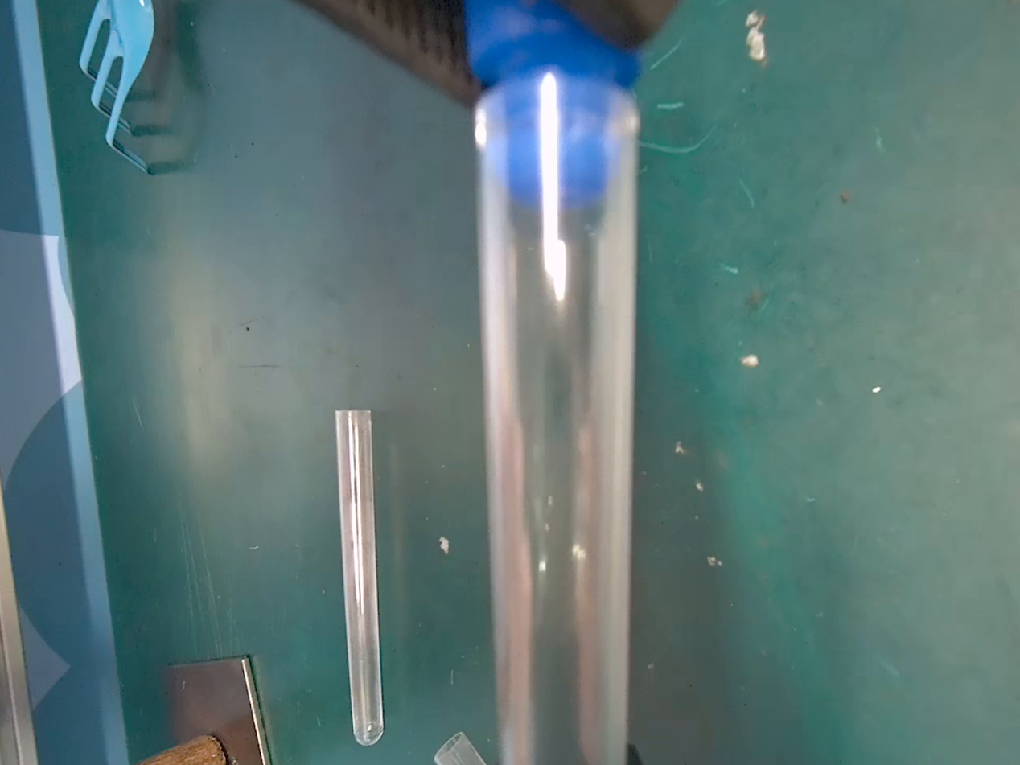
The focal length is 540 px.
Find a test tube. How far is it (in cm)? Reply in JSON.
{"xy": [353, 423], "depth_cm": 24.4}
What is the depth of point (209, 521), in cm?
34.2
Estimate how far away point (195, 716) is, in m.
0.373
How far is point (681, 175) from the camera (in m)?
0.154
